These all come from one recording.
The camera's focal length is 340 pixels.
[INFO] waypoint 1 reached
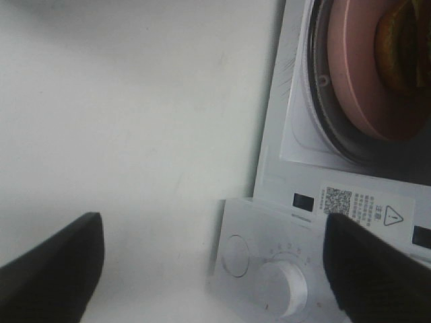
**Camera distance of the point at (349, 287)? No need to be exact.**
about 102 mm

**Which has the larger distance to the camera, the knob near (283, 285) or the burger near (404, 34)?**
the burger

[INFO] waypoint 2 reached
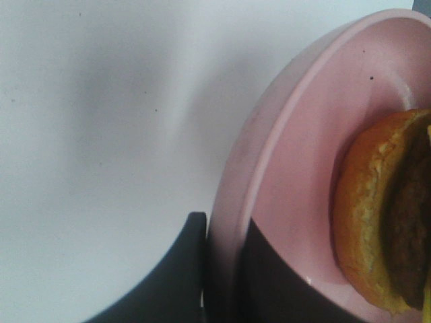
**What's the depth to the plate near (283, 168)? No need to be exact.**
about 130 mm

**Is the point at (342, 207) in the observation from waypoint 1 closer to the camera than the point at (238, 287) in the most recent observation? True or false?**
false

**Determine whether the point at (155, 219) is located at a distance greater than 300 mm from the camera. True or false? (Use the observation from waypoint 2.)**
false

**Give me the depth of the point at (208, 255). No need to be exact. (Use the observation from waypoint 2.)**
about 97 mm

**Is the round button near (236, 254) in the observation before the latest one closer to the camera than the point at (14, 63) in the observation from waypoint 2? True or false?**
false

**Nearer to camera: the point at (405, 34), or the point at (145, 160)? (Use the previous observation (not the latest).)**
the point at (145, 160)

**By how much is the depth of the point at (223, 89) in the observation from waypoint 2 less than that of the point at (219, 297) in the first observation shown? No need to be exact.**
101 mm

